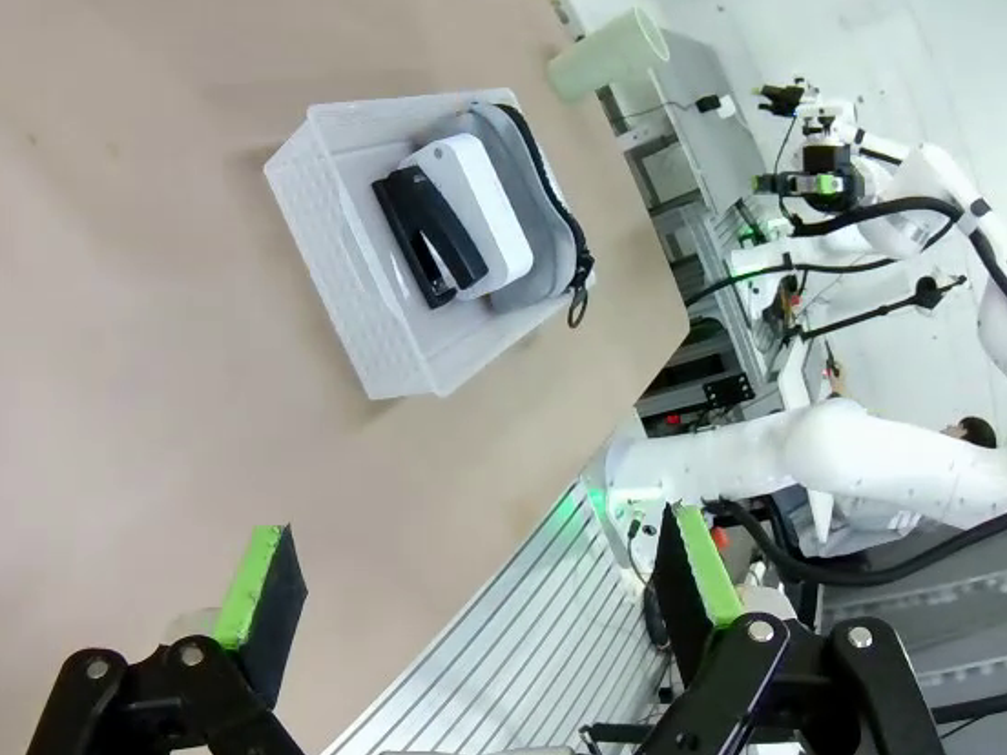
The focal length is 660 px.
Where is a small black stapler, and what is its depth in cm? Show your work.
Location: (424, 234)
Endpoints: (400, 170), (458, 286)
Span in pixels = √((458 − 400)² + (286 − 170)²) = 130 px
Physical span ≈ 10.8 cm
Depth = focal length × physical span ÷ span in pixels = 660 × 10.8 ÷ 130 = 54.8 cm
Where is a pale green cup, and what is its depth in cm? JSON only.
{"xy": [612, 51], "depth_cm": 81.4}
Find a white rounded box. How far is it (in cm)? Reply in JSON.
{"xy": [475, 208], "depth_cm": 53.7}
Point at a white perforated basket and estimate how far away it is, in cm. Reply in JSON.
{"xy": [336, 203], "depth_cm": 42.9}
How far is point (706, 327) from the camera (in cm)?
177.9
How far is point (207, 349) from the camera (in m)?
0.403
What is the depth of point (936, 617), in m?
1.828
